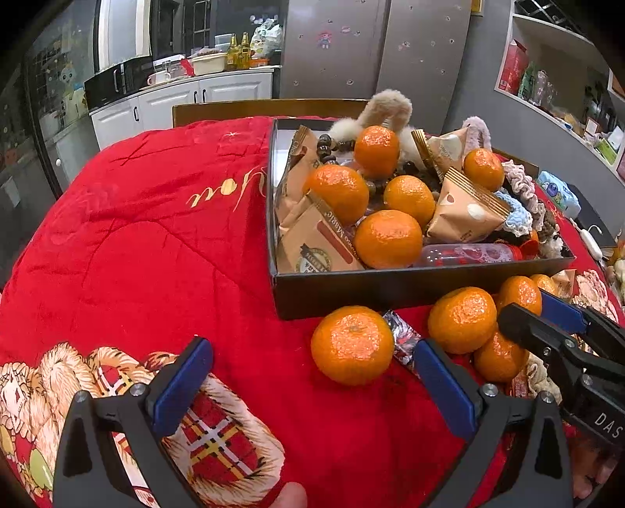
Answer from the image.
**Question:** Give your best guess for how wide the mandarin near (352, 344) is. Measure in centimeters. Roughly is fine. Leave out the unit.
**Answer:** 4

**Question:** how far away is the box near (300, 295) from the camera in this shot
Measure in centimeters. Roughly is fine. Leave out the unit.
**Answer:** 11

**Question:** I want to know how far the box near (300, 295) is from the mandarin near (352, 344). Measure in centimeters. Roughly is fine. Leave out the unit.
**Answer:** 3

